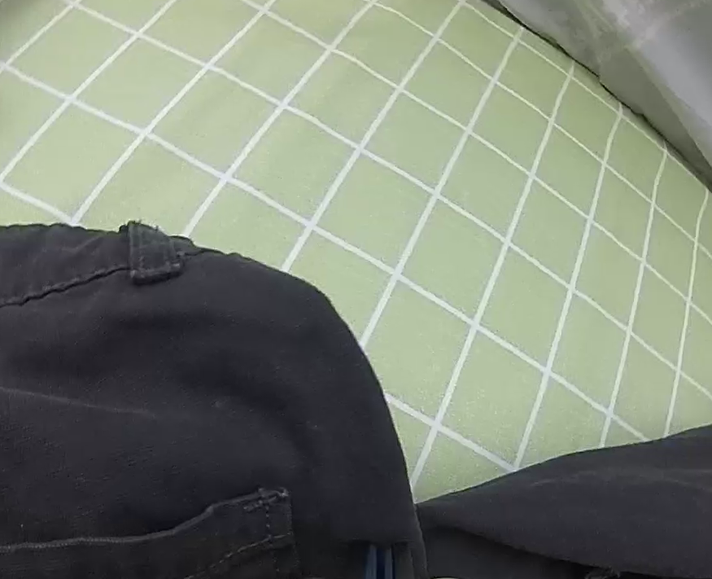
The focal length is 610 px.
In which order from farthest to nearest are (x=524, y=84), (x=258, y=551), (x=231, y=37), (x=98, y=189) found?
(x=524, y=84) → (x=231, y=37) → (x=98, y=189) → (x=258, y=551)

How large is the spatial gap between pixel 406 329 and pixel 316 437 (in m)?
0.103

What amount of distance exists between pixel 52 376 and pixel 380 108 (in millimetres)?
193

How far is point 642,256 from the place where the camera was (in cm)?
30.2

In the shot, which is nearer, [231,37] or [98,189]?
[98,189]

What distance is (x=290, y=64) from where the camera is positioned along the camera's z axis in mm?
264

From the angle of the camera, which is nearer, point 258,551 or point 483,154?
point 258,551

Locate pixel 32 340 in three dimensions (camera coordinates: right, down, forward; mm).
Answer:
(-78, 9, 131)

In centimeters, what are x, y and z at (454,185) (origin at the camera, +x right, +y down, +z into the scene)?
(4.4, -4.8, 26.9)

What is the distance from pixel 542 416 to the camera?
0.782 ft

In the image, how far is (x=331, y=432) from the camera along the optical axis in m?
0.134

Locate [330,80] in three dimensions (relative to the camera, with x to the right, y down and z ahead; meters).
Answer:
(-0.012, -0.098, 0.269)

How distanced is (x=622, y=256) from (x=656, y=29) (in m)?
0.139

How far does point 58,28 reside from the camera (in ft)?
0.760

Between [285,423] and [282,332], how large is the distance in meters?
0.021

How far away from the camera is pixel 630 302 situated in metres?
0.285

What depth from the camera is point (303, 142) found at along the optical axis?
0.249 meters

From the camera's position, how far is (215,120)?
238mm

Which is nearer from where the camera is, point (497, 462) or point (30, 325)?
point (30, 325)

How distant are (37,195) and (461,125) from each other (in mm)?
193

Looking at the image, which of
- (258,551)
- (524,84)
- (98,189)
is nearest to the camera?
(258,551)

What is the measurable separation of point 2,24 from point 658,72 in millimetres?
346

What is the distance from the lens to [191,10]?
25.9 cm
